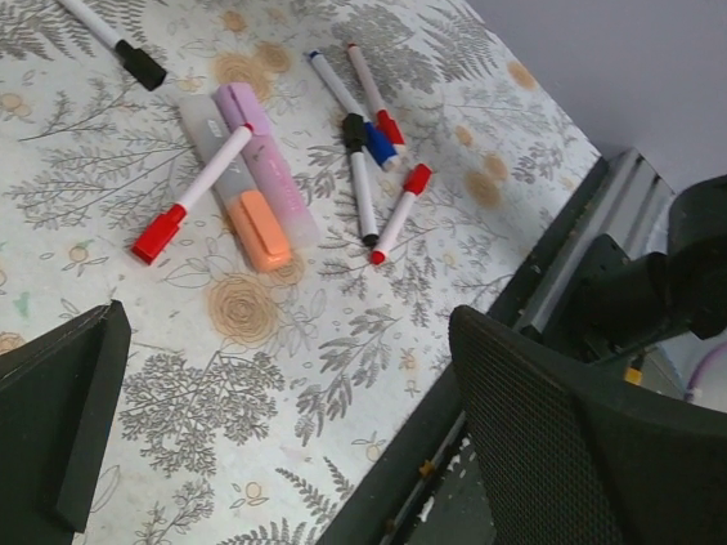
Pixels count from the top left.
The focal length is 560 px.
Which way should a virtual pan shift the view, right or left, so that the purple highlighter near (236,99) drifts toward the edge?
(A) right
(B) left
(A) right
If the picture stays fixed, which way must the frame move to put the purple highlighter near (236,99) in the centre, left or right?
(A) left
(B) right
(A) left
